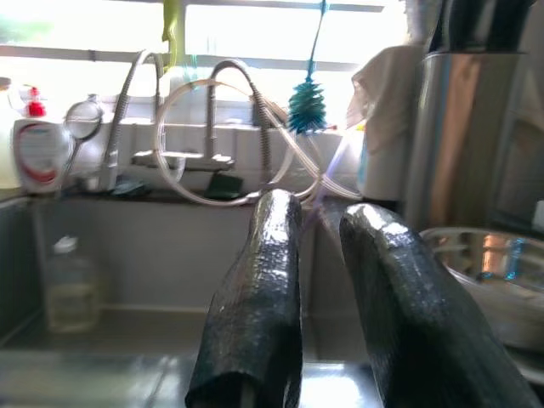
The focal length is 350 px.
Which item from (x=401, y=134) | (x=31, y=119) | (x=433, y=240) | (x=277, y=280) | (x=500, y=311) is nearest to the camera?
(x=277, y=280)

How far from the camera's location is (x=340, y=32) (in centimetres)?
66.5

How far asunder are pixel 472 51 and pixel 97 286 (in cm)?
68.6

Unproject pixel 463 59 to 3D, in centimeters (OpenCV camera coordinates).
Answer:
(22.0, -15.8, 38.6)

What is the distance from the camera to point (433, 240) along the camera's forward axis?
0.995ft

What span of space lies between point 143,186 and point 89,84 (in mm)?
237

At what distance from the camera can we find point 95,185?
0.620 metres

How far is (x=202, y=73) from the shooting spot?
0.630m

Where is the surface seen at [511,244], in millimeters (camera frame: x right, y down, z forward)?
(217, 43, 305)

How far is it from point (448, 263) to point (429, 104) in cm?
21.0

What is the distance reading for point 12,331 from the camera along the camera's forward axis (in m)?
0.579

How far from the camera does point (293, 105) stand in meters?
0.510

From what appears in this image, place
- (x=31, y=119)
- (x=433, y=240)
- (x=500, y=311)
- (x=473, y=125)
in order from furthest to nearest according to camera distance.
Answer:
(x=31, y=119), (x=473, y=125), (x=433, y=240), (x=500, y=311)

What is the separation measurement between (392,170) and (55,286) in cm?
59.5

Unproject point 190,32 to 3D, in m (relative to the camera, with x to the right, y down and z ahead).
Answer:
(-0.151, -0.310, 0.639)

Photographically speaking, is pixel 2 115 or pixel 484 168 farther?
pixel 2 115

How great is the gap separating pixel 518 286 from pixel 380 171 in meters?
0.276

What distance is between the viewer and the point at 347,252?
0.095 metres

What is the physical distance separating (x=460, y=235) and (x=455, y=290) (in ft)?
0.951

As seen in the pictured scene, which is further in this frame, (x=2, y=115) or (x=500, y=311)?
(x=2, y=115)

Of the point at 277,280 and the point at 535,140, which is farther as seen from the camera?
the point at 535,140

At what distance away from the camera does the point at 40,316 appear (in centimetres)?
62.5

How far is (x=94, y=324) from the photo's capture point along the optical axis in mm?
620
